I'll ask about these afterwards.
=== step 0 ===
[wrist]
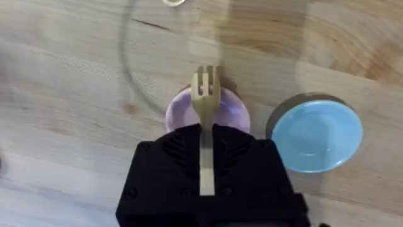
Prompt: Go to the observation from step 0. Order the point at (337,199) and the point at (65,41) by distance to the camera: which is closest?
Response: The point at (65,41).

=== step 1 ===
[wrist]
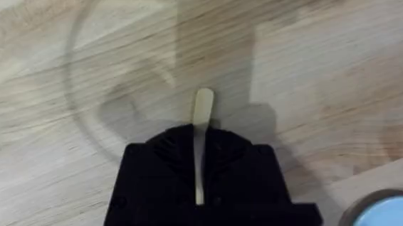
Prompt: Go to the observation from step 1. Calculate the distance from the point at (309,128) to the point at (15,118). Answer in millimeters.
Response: 236 millimeters.

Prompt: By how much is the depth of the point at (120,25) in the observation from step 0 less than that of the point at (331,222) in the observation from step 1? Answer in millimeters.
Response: 39 millimeters.

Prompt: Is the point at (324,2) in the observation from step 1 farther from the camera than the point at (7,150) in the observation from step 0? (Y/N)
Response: N.

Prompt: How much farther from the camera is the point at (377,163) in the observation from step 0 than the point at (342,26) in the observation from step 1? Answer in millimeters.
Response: 36 millimeters.

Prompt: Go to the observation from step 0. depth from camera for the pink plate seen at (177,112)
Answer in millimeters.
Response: 215 millimeters.

